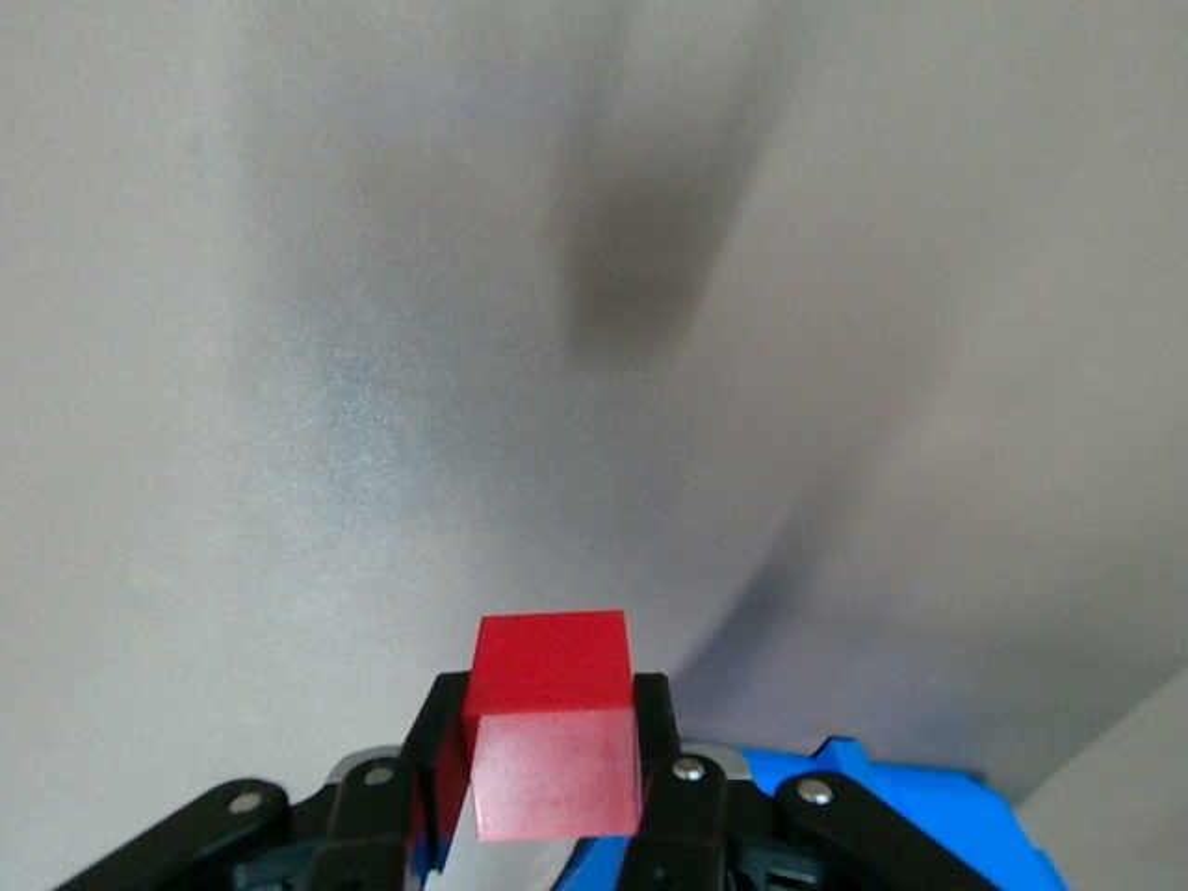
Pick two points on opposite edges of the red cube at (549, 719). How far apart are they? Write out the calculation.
Actual span ≈ 4.8 cm
Edges: (543, 612), (557, 839)
Apparent span = √((557 - 543)² + (839 - 612)²) = 227 px
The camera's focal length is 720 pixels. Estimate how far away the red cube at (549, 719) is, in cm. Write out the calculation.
Depth = focal length · actual span / apparent span = 720 · 4.8 / 227 = 15.2 cm
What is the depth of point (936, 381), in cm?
25.3
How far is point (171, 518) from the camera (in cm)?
25.1
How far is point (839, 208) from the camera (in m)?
0.213
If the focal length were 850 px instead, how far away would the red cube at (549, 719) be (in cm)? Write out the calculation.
Depth = focal length · actual span / apparent span = 850 · 4.8 / 227 = 18.0 cm
